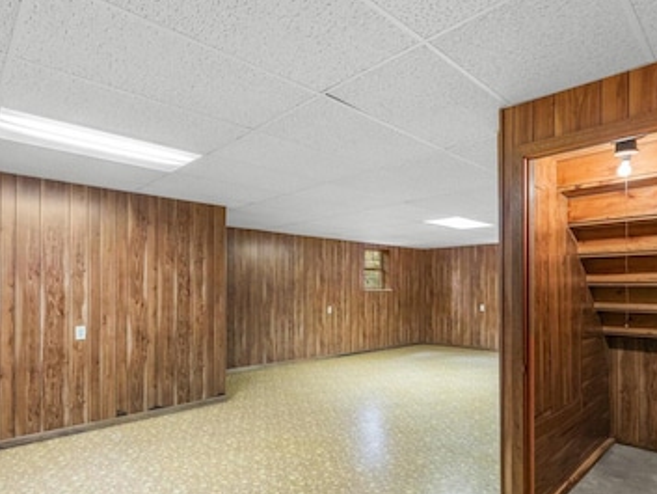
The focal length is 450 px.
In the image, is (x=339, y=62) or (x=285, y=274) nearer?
(x=339, y=62)

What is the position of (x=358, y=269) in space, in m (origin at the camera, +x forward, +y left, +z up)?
(8.38, -0.53, -0.47)

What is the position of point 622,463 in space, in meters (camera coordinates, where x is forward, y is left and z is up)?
(3.17, -2.11, -1.57)

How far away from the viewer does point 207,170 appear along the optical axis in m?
3.40

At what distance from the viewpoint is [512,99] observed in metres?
2.25

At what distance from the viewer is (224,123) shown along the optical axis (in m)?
2.49

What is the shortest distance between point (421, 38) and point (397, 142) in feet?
3.63

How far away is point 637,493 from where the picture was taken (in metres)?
2.68

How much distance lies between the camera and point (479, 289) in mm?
8733

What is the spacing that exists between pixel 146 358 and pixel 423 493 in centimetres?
280

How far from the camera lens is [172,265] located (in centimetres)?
439

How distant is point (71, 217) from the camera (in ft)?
12.2

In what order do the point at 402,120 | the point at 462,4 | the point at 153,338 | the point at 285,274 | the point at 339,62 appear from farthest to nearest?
the point at 285,274
the point at 153,338
the point at 402,120
the point at 339,62
the point at 462,4

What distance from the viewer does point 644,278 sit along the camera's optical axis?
319cm

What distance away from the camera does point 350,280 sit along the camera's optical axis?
821 centimetres

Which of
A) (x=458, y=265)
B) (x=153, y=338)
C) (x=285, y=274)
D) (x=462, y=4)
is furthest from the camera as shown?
(x=458, y=265)

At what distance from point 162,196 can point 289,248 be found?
10.4 ft

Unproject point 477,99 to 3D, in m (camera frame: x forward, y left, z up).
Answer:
(2.24, -0.70, 0.68)

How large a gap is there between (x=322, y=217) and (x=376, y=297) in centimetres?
345

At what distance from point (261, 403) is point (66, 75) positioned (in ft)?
11.7

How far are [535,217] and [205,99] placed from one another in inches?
69.8

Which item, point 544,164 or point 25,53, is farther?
point 544,164

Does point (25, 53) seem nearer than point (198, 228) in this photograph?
Yes
